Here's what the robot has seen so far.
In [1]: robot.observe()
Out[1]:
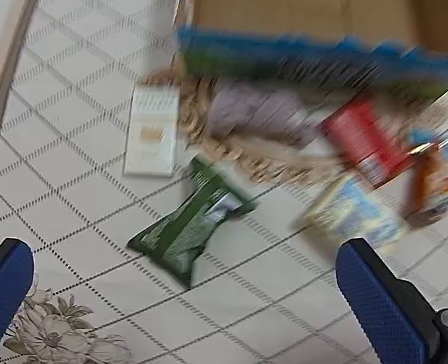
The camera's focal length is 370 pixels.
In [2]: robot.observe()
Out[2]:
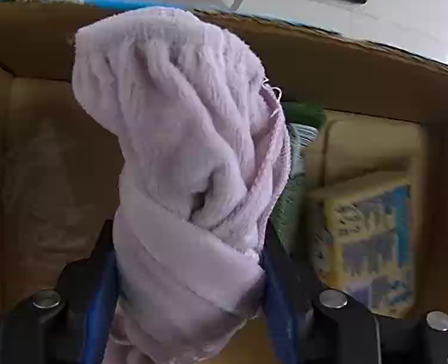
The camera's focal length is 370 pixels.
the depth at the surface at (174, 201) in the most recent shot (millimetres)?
It's 88mm away.
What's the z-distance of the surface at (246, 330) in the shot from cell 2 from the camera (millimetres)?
The depth is 239mm.
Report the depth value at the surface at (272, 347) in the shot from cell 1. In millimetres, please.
The camera is 350mm from the surface at (272, 347) in the shot from cell 1.
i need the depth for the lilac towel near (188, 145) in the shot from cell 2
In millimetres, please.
It's about 84mm away.
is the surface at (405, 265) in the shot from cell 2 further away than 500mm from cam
No
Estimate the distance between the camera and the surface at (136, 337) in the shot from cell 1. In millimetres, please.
I'd say 350mm.
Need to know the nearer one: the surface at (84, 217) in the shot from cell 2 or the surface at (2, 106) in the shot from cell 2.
The surface at (2, 106) in the shot from cell 2 is nearer the lens.
